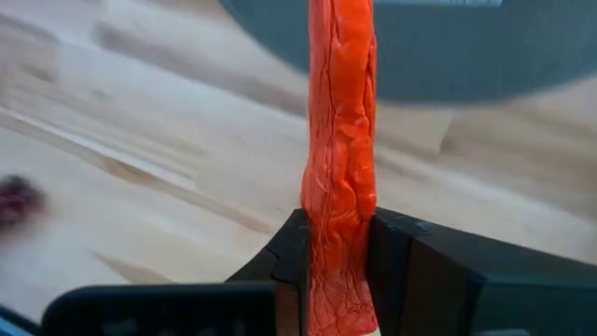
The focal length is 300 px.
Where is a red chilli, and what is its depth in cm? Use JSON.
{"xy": [340, 140], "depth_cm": 8.8}
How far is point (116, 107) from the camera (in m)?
0.254
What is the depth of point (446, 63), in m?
0.190
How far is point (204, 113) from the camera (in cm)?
23.7
